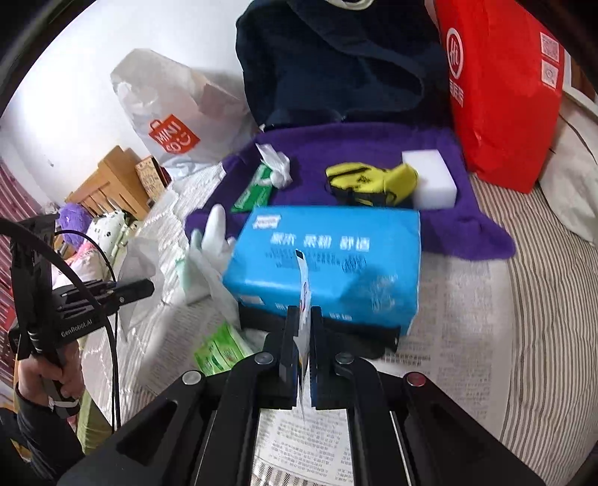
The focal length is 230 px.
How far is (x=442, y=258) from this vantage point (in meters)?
0.196

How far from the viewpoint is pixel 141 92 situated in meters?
0.241

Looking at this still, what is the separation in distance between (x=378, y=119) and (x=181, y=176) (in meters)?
0.432

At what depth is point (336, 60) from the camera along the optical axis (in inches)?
11.49

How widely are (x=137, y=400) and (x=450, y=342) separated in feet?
1.126

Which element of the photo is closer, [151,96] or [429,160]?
[429,160]

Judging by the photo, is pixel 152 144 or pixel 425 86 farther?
pixel 152 144

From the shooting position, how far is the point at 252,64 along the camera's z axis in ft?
1.057

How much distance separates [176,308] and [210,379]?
223mm

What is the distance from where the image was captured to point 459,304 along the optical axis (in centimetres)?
16.7

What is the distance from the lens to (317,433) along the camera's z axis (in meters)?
0.139

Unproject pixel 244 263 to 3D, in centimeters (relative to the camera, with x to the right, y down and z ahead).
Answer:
(-4.8, 0.8, 18.4)

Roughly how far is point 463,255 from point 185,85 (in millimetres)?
487

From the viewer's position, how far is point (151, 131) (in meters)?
0.328

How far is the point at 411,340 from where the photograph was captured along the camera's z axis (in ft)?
0.543

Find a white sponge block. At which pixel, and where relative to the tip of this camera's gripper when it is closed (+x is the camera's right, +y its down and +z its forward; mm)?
(433, 176), offset (139, -121, 80)

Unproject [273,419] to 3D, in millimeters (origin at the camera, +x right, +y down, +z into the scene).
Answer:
(-25, 137, 154)

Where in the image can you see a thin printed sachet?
(303,284)

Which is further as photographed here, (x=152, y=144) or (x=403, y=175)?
(x=152, y=144)
